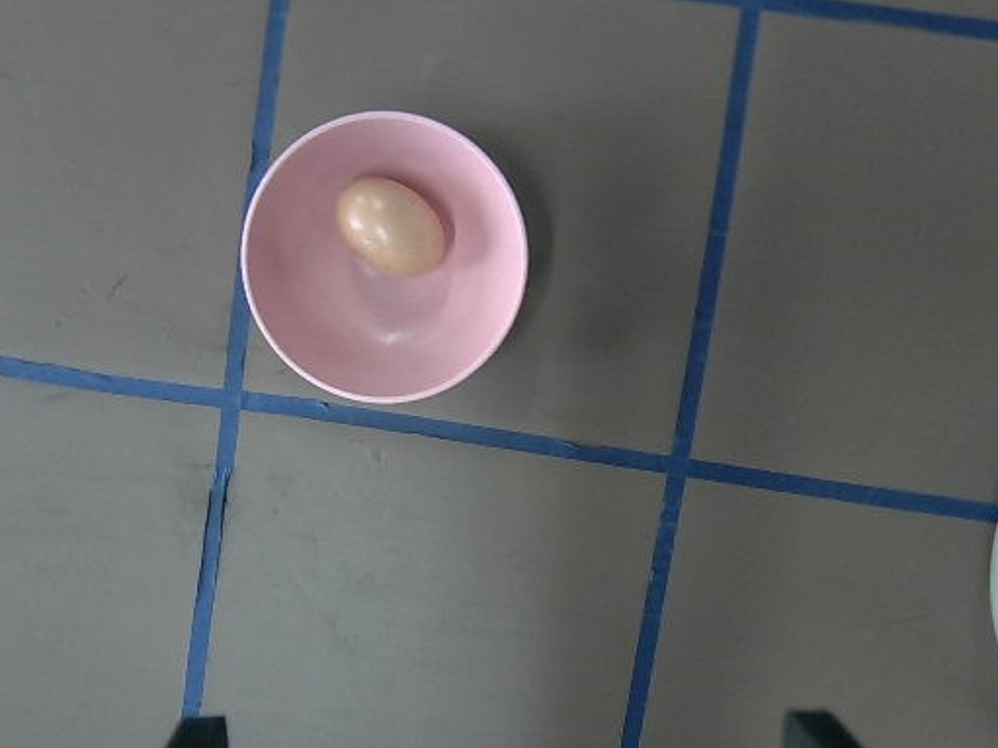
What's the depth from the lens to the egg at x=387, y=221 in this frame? 45 centimeters.
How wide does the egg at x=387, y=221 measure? 4 centimeters.
